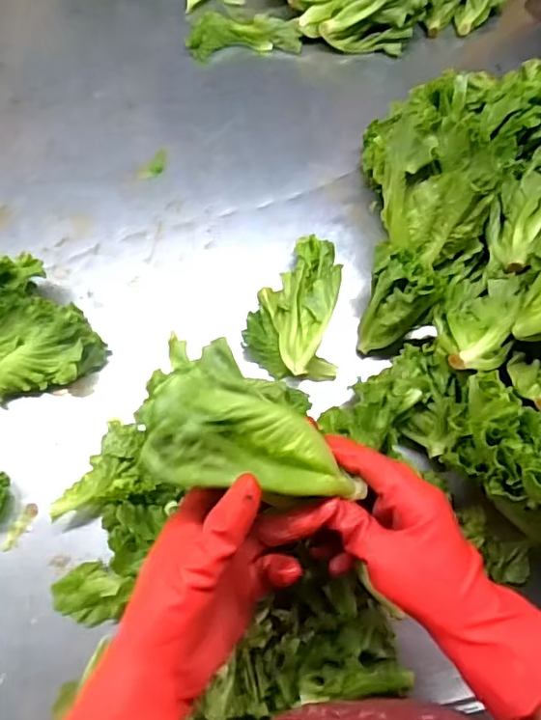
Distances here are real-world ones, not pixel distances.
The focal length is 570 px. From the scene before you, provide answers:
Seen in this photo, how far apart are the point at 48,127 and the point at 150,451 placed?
449 mm

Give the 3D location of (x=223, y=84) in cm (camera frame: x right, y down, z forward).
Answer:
(-5.1, -29.8, 62.0)

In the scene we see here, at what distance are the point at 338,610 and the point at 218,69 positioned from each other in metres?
0.553

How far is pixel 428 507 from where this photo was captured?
0.324m

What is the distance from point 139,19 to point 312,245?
355 mm

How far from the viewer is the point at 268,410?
332 millimetres

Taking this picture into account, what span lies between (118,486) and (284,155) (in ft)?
1.217

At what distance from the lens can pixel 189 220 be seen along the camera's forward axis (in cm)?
56.9

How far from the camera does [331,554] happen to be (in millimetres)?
370

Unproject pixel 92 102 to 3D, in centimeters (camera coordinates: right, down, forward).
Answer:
(-18.9, -27.4, 61.1)

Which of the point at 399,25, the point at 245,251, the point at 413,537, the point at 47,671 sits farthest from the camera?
the point at 399,25

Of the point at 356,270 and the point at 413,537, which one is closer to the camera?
the point at 413,537

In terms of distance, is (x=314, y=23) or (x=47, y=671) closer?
(x=47, y=671)

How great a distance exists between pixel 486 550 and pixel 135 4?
685 mm

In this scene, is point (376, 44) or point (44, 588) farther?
point (376, 44)

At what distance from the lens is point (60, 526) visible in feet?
1.559

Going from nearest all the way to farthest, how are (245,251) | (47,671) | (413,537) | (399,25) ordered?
(413,537)
(47,671)
(245,251)
(399,25)

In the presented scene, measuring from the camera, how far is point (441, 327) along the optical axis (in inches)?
18.79

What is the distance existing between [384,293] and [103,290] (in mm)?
263

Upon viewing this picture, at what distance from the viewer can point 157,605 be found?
0.297 meters

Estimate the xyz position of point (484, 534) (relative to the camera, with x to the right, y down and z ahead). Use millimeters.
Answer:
(179, 146, 481)

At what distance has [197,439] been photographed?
1.018 ft

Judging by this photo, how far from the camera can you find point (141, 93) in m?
0.613
